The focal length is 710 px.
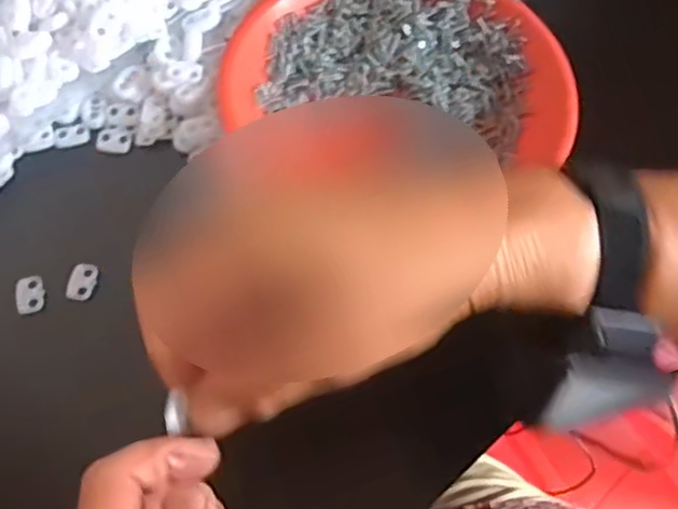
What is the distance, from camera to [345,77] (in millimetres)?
419

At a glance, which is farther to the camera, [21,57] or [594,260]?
[21,57]

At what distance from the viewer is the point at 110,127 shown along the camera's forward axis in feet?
1.328

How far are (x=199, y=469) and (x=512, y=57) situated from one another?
29.2cm

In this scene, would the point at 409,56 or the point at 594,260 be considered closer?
the point at 594,260

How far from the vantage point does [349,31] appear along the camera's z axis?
16.82 inches

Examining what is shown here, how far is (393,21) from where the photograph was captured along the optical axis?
1.409 feet

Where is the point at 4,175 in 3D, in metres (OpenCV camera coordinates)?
(-0.182, -0.043, 0.389)

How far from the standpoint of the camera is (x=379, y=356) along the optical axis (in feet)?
0.763

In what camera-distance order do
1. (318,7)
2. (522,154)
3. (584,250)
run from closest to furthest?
(584,250)
(522,154)
(318,7)

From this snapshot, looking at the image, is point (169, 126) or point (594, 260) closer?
point (594, 260)

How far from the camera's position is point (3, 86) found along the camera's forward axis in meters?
0.387

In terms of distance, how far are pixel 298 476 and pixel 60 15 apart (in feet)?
1.302

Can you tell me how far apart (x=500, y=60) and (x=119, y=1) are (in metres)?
0.223

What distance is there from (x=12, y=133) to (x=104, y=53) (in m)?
0.067

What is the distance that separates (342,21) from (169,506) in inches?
11.84

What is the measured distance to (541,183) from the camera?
0.253 m

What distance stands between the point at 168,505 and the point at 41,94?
0.252m

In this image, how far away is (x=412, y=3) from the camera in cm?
43.2

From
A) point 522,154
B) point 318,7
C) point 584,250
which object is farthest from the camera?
point 318,7

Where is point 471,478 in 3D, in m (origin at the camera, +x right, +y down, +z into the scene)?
(0.098, 0.165, 0.532)

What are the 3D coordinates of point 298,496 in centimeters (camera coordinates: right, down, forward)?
(-3.4, 19.9, 59.5)

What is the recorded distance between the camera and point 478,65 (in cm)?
42.1
